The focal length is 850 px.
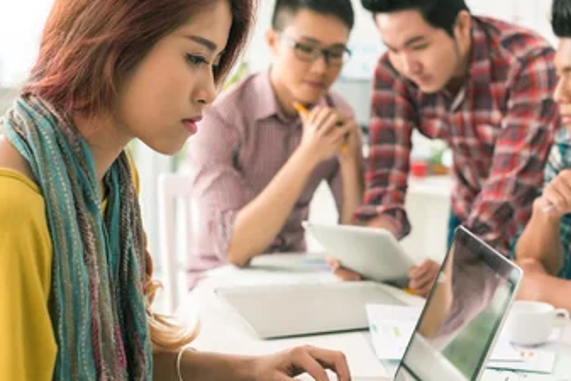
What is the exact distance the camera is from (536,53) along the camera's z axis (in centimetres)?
213

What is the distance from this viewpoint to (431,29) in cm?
211

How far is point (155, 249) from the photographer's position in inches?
178

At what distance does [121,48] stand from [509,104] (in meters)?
1.44

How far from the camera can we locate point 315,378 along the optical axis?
3.46ft

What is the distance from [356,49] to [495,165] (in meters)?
2.73

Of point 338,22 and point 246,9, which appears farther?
point 338,22

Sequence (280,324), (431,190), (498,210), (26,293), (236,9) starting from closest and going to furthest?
1. (26,293)
2. (236,9)
3. (280,324)
4. (498,210)
5. (431,190)

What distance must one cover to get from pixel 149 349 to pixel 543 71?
1.42 metres

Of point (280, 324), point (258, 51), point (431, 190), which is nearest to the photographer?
point (280, 324)

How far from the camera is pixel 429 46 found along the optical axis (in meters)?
2.11

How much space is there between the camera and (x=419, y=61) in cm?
212

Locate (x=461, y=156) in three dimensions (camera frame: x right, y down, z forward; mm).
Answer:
(482, -93, 2303)

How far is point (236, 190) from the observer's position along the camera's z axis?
2177mm

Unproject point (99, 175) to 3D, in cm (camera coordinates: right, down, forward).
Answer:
(-21, -2, 100)

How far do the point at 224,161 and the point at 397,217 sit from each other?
47 cm

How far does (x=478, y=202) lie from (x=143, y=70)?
4.28 ft

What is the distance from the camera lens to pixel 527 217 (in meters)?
2.08

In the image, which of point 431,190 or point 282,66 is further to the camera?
point 431,190

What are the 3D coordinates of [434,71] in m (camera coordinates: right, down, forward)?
(0.37, -0.30, 2.12)

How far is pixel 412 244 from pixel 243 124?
66.4 inches

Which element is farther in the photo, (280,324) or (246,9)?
(280,324)

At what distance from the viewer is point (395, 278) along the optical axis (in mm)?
1723
